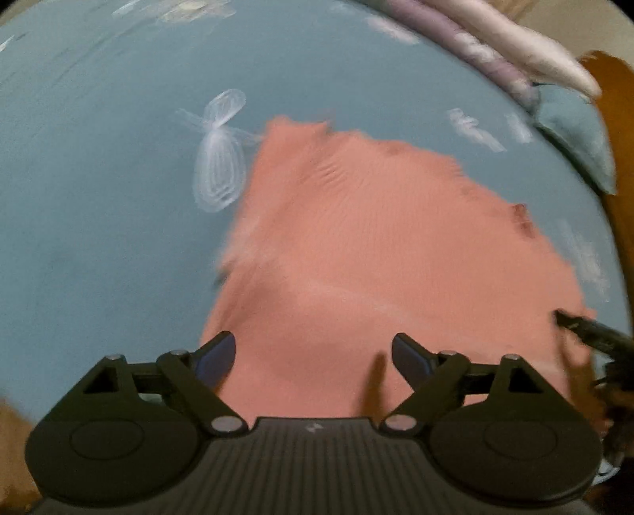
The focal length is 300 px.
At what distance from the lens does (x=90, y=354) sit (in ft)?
0.436

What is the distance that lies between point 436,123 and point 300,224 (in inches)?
11.73

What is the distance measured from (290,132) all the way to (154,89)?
0.474 feet

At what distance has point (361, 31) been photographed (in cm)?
43.2

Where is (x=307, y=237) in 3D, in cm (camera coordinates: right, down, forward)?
(-0.4, -1.9, 20.1)

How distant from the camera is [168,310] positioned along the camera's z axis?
160 millimetres

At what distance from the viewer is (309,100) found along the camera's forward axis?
10.92 inches

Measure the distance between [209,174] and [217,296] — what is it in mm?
93

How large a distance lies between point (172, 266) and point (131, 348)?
58 mm

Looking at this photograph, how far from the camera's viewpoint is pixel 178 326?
0.159 m

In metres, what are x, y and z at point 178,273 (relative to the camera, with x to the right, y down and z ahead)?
(-0.083, 0.005, 0.171)

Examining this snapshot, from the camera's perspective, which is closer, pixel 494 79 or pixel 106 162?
pixel 106 162

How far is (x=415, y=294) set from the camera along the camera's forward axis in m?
0.214

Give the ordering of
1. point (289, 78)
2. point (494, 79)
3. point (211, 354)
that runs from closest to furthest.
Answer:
point (211, 354), point (289, 78), point (494, 79)

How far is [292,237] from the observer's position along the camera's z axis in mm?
197

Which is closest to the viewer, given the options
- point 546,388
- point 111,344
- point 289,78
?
point 546,388

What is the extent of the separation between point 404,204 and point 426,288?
0.257ft

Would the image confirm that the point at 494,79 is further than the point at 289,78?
Yes

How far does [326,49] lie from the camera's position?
34.7 cm

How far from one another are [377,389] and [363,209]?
135 millimetres

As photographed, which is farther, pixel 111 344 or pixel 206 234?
pixel 206 234

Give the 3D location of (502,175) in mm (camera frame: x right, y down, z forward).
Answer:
(296, -141, 380)

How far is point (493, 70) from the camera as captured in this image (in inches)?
23.63
